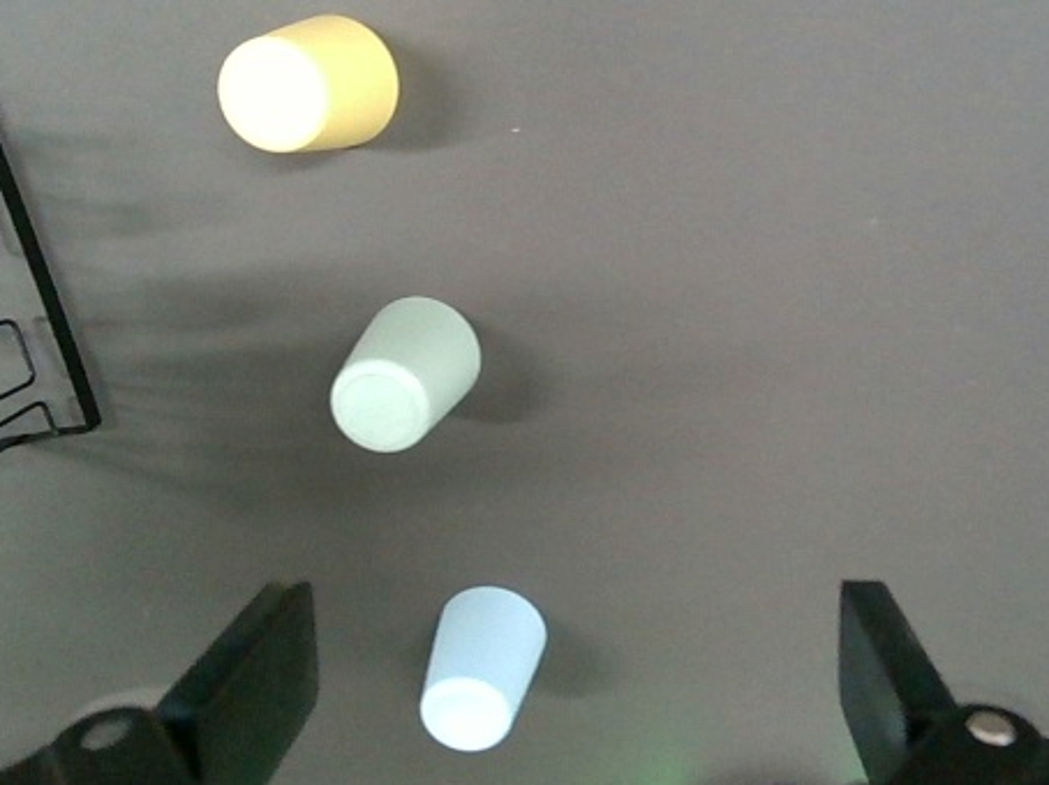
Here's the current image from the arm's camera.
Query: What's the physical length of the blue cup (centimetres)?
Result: I make the blue cup about 10.7cm.
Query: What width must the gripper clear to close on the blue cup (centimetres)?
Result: Somewhere near 6.7cm.
